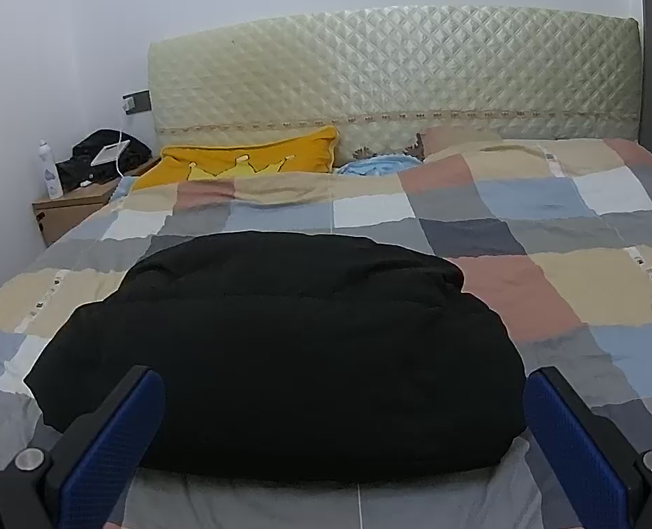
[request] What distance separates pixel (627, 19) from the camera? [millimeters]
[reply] 996 millimeters from the camera.
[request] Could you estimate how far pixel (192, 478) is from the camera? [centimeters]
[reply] Looks like 41.6 centimeters.
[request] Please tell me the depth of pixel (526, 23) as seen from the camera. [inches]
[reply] The camera is 42.4 inches from pixel (526, 23).
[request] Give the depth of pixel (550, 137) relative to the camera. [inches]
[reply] Looks like 48.0 inches.
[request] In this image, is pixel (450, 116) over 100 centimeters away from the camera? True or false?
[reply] True.
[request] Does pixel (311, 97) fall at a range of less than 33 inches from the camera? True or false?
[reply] False.
